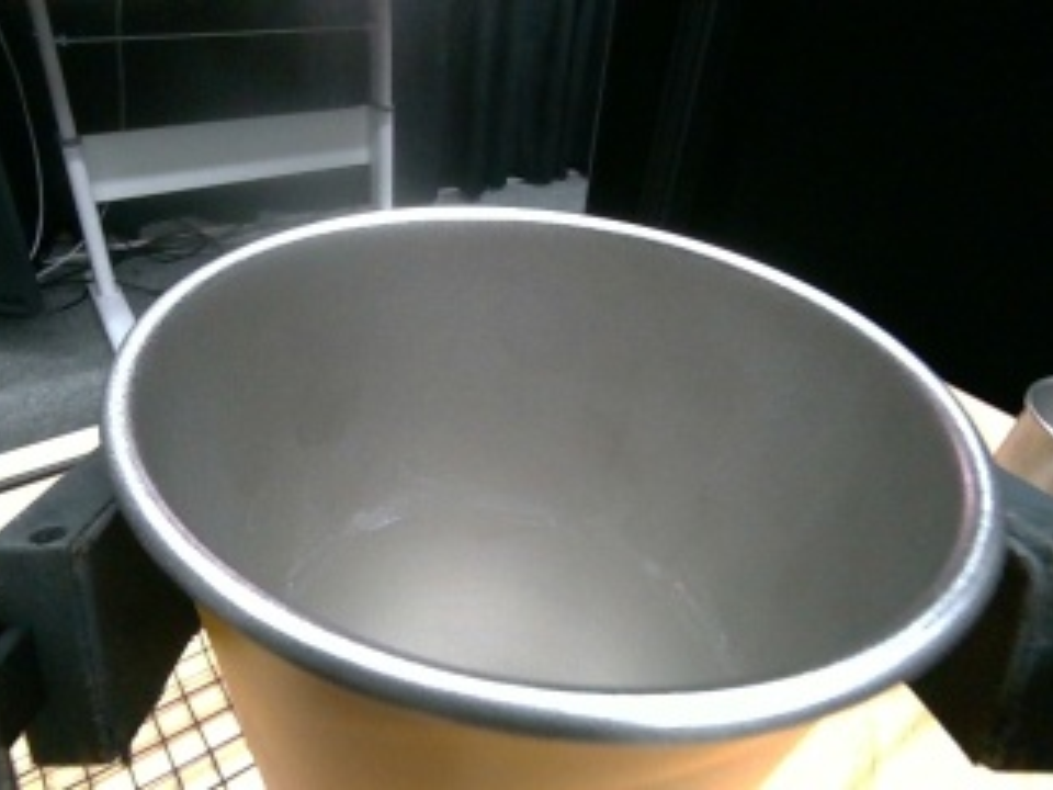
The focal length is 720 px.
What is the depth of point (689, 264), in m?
0.108
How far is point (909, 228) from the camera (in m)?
1.101
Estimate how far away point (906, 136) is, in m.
1.077
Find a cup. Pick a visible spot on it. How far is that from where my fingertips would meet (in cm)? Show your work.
Where the fingertips would meet: at (506, 436), depth: about 11.2 cm
Cup: at (551, 495), depth: about 13.9 cm
Ahead = object depth - fingertip depth = 13.9 - 11.2 = 2.7 cm
Right of the fingertips: about 1.1 cm
Down from the fingertips: about 1.3 cm
Distance = sqrt(ahead^2 + right^2 + down^2) = sqrt(2.7^2 + 1.1^2 + 1.3^2) = 3.2 cm
